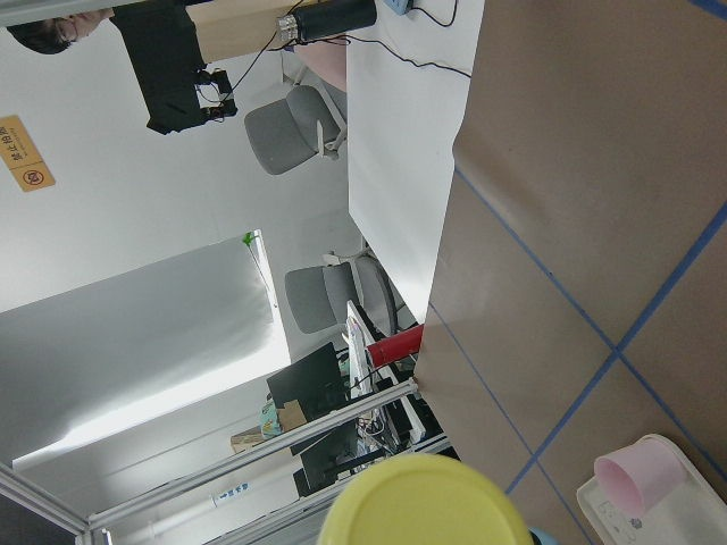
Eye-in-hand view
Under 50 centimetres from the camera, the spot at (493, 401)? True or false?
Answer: false
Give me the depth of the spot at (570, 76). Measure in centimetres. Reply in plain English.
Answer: The spot at (570, 76) appears at a camera distance of 60 centimetres.
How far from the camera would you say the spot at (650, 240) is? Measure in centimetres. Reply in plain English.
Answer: The spot at (650, 240) sits 57 centimetres from the camera.
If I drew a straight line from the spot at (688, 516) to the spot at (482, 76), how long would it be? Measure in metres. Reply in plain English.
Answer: As the crow flies, the spot at (688, 516) to the spot at (482, 76) is 0.64 metres.
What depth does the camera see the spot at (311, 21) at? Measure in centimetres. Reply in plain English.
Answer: The estimated depth of the spot at (311, 21) from the camera is 117 centimetres.
